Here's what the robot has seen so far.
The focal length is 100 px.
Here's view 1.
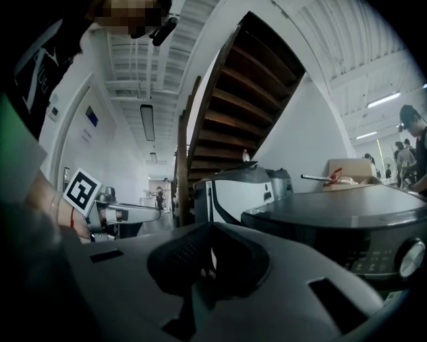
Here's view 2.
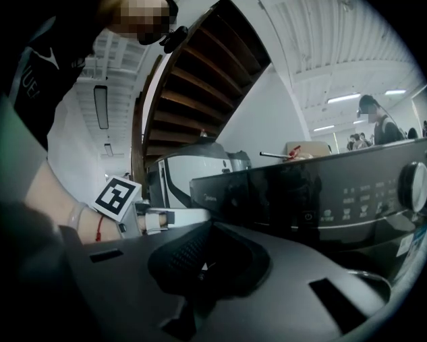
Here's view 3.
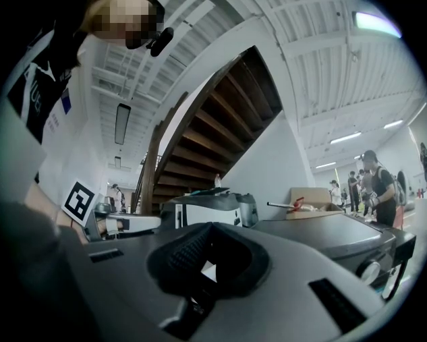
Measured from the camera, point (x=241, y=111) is 1.38 metres away.
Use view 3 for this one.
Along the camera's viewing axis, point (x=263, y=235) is 0.07 metres out.
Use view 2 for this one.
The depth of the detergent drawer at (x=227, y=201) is 0.19 metres.
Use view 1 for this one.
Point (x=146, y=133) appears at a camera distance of 2.00 metres.
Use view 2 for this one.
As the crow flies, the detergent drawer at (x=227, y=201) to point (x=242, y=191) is 0.04 metres.
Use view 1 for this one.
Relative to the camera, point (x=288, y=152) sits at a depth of 1.40 metres.
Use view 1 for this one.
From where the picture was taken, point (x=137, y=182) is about 3.01 metres away.
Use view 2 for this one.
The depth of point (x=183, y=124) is 1.33 metres.
